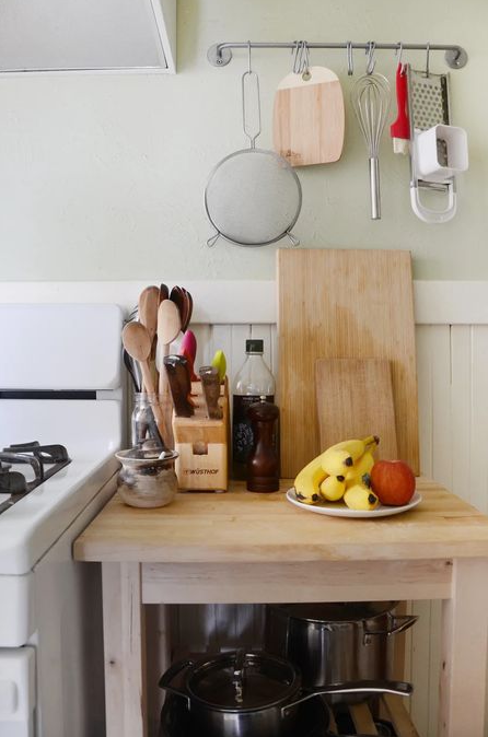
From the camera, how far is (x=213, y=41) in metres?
1.45

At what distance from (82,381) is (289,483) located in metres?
0.50

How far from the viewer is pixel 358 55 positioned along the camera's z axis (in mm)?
1471

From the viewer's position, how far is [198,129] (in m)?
1.47

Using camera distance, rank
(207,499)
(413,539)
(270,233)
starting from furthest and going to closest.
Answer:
1. (270,233)
2. (207,499)
3. (413,539)

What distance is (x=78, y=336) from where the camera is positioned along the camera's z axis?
1405 mm

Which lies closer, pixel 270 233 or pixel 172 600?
pixel 172 600

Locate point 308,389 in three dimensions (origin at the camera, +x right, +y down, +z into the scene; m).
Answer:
(0.14, 0.05, 1.42)

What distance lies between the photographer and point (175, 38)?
1446 millimetres

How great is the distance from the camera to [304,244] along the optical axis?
1.48m

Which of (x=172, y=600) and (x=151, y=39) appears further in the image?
(x=151, y=39)

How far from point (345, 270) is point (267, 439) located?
17.5 inches

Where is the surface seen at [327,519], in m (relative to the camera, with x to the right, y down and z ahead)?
(0.14, 0.26, 1.09)

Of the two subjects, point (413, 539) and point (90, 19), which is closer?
point (413, 539)

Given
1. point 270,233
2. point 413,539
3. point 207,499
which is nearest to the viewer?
point 413,539

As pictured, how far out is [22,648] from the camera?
2.64 feet

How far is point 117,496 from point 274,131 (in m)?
0.88

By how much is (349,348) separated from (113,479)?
23.3 inches

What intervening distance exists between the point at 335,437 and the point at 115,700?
67 cm

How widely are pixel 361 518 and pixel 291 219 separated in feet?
2.25

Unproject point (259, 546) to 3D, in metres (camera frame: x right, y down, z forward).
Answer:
(0.02, 0.27, 0.96)

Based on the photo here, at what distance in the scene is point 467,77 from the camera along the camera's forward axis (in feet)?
4.87

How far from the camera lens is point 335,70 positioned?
1.47m
